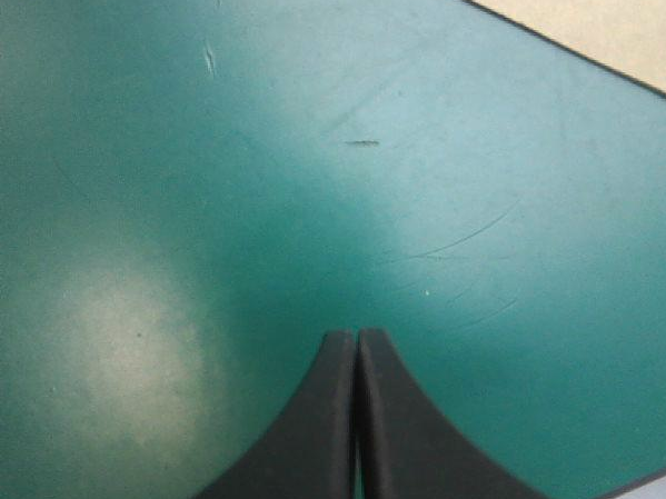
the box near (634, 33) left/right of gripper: right
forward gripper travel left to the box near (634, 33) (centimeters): 6.0
